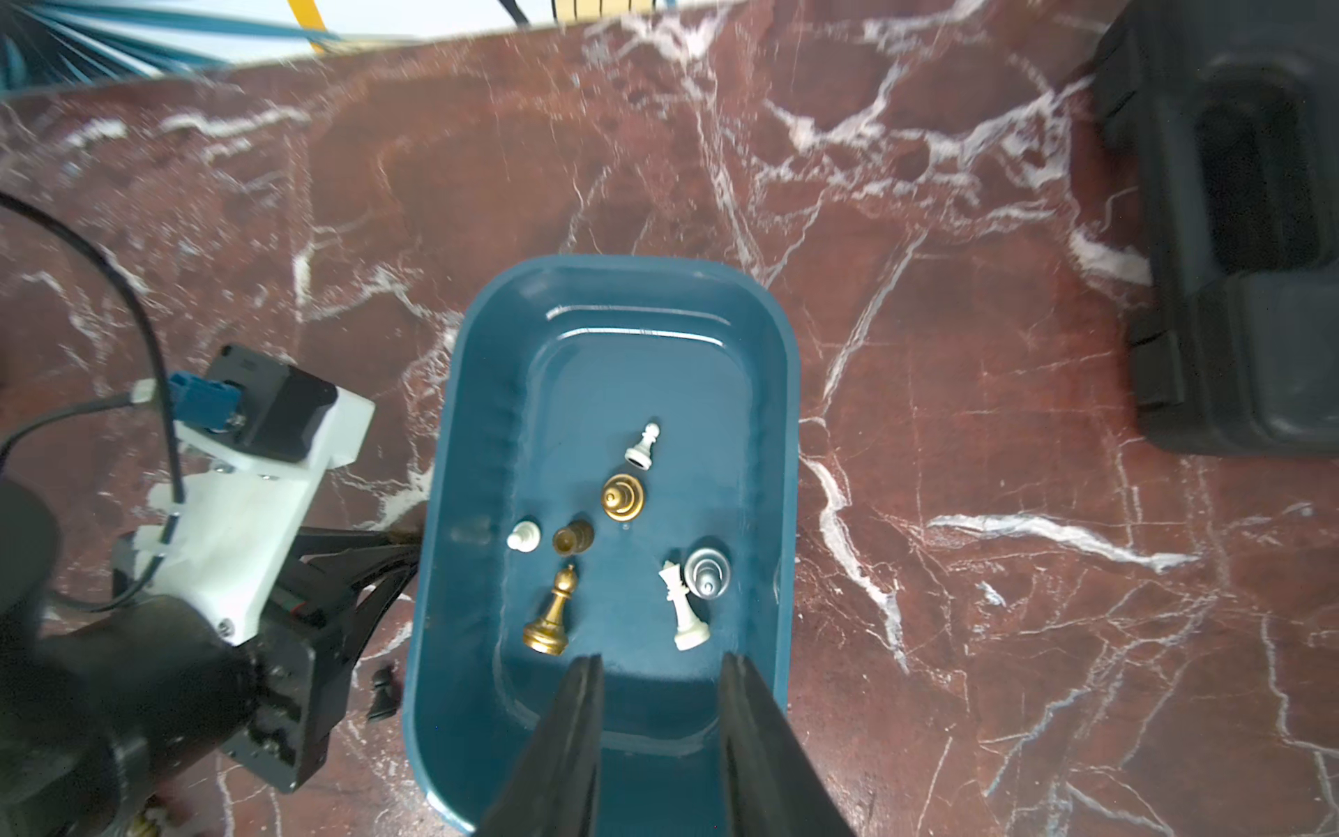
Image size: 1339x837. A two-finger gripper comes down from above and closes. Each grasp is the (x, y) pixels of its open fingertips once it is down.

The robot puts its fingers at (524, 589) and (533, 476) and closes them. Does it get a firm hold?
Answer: No

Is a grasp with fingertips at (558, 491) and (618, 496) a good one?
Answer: No

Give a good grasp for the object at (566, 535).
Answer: [[565, 503], [587, 572]]

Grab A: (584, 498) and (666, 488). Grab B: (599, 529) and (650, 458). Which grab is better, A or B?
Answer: A

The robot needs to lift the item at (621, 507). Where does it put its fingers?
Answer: [[603, 465], [645, 531]]

